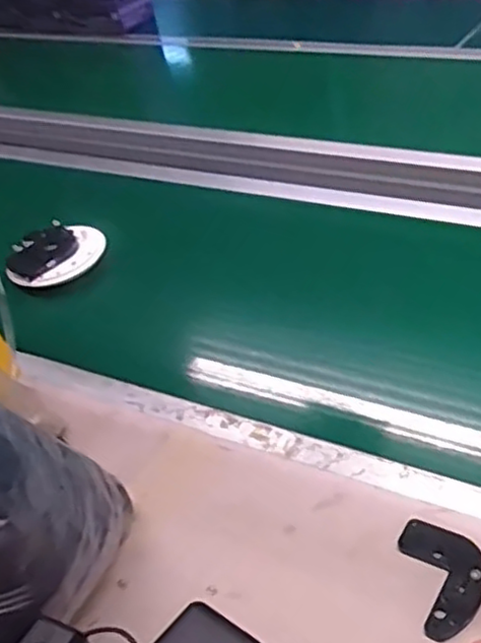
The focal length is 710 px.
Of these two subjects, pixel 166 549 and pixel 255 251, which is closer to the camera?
pixel 166 549

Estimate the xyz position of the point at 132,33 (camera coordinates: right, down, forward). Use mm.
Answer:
(-242, -670, 1816)

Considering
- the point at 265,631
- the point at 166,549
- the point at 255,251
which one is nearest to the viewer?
the point at 265,631

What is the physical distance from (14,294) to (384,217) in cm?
61.3

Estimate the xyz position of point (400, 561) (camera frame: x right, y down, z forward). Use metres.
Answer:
(0.123, 0.185, 0.520)

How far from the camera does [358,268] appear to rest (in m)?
1.261

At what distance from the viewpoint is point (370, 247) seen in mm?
1245

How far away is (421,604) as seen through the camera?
0.486m

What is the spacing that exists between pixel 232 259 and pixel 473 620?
33.82 inches

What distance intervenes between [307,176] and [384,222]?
5.98 inches

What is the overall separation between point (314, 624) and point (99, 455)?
0.895ft

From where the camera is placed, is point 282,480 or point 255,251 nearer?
point 282,480

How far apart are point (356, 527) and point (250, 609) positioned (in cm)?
10.7

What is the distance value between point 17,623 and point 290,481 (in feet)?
0.797

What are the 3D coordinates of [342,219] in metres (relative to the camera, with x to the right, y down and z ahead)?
(0.178, -0.171, 1.230)

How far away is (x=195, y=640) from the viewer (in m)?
0.490

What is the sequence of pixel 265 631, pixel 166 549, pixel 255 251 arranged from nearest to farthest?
pixel 265 631, pixel 166 549, pixel 255 251

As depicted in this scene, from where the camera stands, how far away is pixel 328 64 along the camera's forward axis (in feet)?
7.055

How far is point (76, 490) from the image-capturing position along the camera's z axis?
0.526 metres

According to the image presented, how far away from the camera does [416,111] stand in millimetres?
2132

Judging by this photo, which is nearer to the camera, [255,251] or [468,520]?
[468,520]

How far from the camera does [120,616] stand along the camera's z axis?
542 mm

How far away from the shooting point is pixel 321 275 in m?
1.260
